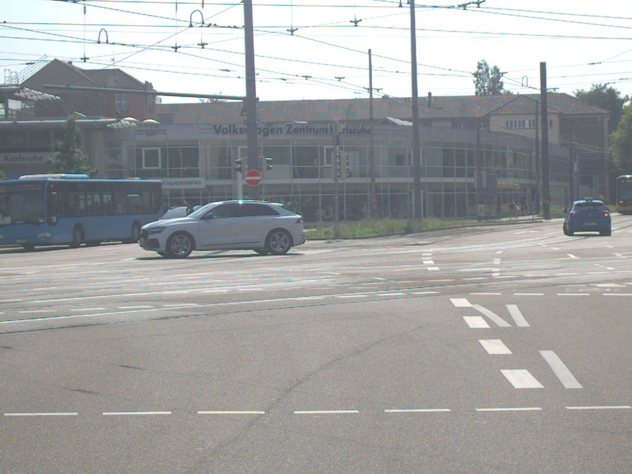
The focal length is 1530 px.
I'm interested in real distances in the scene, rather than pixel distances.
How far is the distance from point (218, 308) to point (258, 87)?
114 ft

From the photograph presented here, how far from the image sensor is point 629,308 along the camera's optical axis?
836 inches

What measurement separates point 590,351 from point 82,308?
889 cm

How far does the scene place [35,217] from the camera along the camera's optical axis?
61.7 meters

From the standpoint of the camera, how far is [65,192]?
2428 inches

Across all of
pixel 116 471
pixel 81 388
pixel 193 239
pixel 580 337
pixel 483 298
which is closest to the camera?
pixel 116 471

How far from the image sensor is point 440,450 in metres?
9.75

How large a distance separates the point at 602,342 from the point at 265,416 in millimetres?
6780

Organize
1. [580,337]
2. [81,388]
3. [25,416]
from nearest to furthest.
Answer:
[25,416] → [81,388] → [580,337]

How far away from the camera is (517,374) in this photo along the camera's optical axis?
14127mm

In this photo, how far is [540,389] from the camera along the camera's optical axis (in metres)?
12.9

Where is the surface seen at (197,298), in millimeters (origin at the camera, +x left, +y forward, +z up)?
(1871, 24120, -970)

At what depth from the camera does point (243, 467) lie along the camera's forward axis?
9147 millimetres

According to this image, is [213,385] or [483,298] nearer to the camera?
[213,385]

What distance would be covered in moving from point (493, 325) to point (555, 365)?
13.9 ft

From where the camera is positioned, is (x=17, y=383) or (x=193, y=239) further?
(x=193, y=239)

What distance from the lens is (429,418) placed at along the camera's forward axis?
37.0 ft

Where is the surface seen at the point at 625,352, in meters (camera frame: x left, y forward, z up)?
(-3.26, 16.08, -1.21)

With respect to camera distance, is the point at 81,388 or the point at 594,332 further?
the point at 594,332

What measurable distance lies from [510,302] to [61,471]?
13938 mm

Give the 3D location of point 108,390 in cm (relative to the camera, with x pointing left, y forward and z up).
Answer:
(173, 1282, -127)

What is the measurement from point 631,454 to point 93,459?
3311 millimetres

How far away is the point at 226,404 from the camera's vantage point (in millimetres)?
11972
